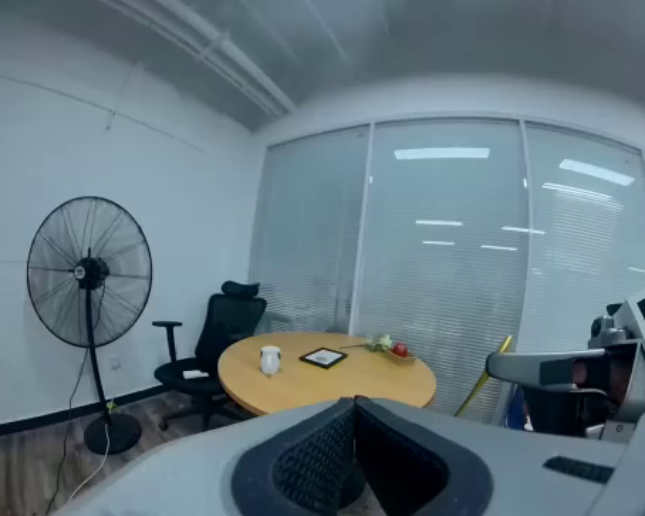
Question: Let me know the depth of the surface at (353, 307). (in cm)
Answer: 141.3

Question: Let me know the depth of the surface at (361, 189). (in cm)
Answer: 152.9

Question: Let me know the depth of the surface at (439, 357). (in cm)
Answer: 110.1

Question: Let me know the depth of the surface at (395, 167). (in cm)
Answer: 141.7

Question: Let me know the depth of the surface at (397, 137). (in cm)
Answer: 144.3

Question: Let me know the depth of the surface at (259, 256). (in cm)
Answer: 191.8

